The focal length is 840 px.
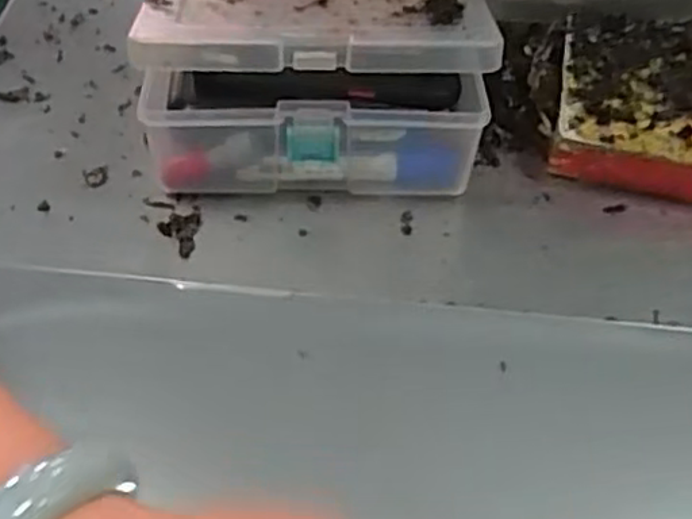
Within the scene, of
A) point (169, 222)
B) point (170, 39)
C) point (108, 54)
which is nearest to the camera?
point (170, 39)

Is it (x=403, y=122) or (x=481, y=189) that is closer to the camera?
(x=403, y=122)

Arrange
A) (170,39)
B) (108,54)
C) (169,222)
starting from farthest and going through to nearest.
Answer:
(108,54) → (169,222) → (170,39)

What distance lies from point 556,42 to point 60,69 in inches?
12.60

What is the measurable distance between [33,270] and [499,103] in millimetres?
282

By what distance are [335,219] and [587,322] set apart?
14.0cm

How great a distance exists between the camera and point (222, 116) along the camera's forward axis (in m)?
0.412

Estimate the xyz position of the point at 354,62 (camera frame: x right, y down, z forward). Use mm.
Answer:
(4, -94, 395)

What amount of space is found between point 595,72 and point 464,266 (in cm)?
14.3

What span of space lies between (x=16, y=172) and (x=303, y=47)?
0.651 feet

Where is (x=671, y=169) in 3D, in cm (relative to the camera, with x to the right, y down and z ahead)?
(17.1, -4.8, 44.9)

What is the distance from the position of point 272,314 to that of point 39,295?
122mm

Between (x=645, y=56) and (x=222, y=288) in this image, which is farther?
(x=645, y=56)

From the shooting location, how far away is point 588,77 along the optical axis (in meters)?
0.477

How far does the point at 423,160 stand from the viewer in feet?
1.487

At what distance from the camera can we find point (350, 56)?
0.391 m

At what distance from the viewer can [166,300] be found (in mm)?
426

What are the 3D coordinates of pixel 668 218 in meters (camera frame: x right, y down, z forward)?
(0.174, -0.023, 0.462)

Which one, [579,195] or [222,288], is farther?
[579,195]

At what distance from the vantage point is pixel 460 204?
0.467 m

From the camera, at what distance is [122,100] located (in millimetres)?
518

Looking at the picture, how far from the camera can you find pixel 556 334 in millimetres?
411

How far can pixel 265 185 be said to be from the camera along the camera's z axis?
467 millimetres
